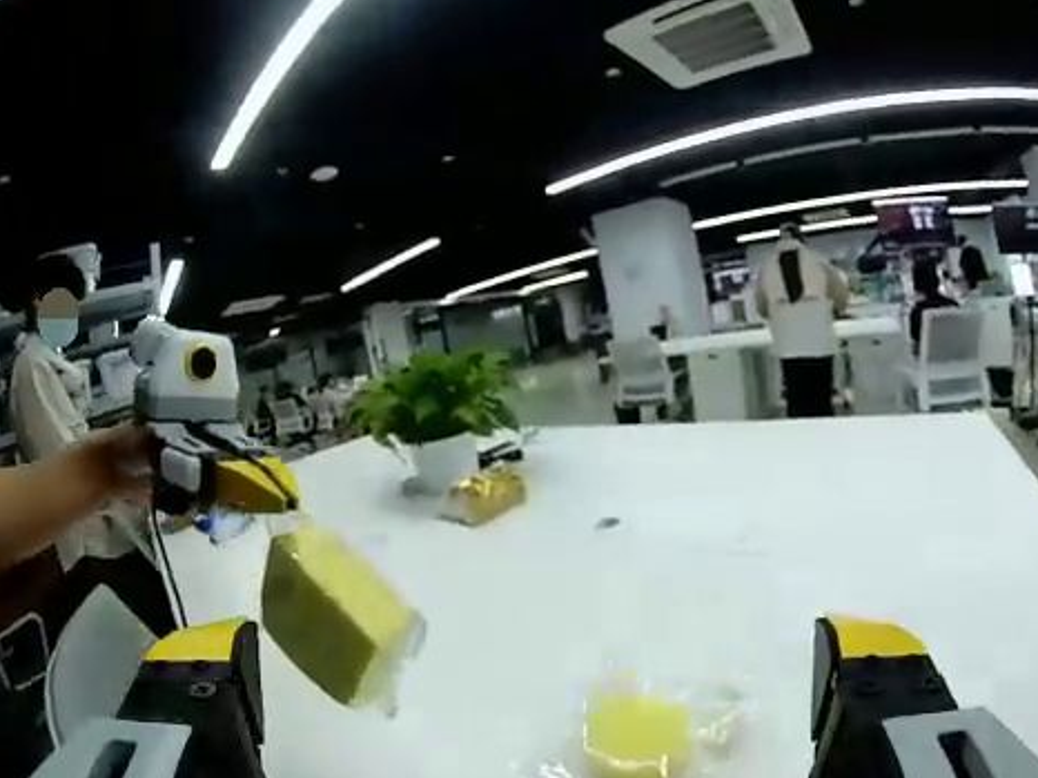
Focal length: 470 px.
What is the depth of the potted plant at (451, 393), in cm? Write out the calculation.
Actual size ~ 26.9 cm
Edges: (405, 445), (489, 352)
Size in the image = sqrt((489 - 405)**2 + (445 - 352)**2) = 125 px
Distance from the camera = focal length * actual size / size in the image = 470 * 26.9 / 125 = 101.1 cm
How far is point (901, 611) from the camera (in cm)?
32.1
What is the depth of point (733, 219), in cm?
559.5
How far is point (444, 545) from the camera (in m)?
0.755
